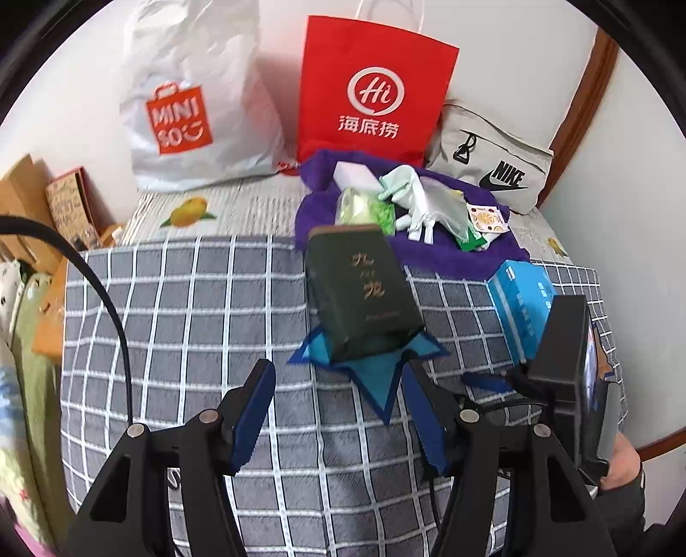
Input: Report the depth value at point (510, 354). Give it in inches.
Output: 11.0in, roughly.
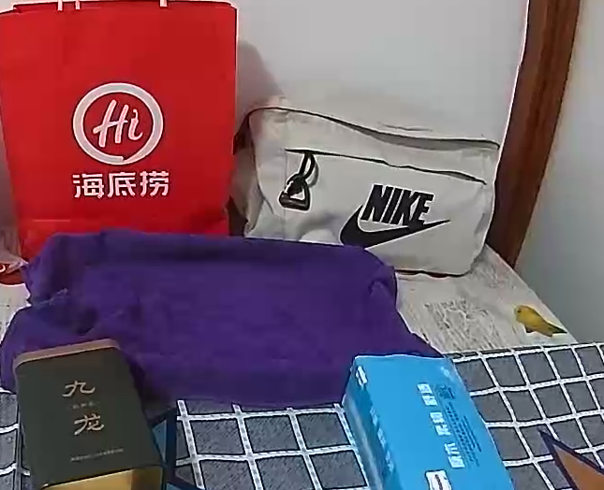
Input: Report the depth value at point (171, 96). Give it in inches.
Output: 20.9in, roughly.
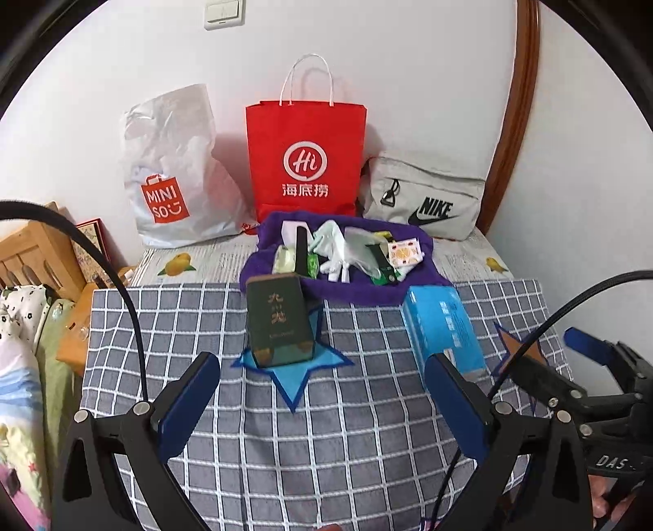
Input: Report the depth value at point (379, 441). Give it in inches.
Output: 10.4in, roughly.
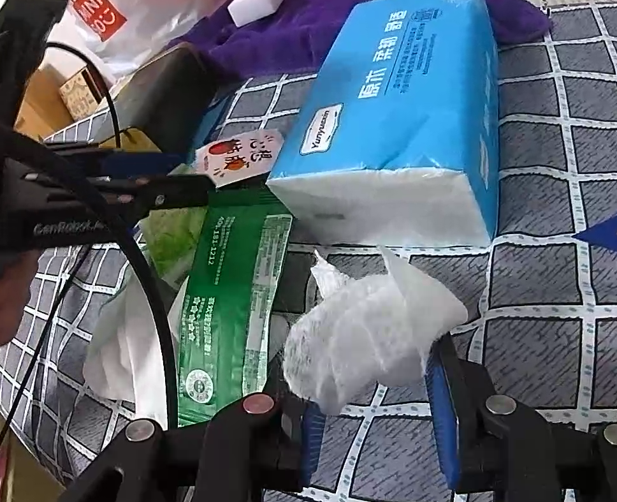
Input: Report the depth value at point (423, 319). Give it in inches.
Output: 3.9in, roughly.
